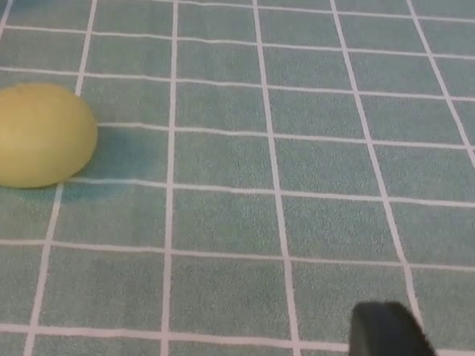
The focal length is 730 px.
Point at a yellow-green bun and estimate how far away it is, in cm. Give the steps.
Pixel: (30, 137)
Endpoints: (31, 83), (31, 188)
Size in the image = 188 − 83 = 105 px
True size ≈ 4.6 cm
Depth = focal length × true size ÷ size in the image = 730 × 4.6 ÷ 105 = 32.0 cm
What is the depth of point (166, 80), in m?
0.388
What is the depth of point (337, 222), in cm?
31.7
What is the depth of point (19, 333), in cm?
26.5
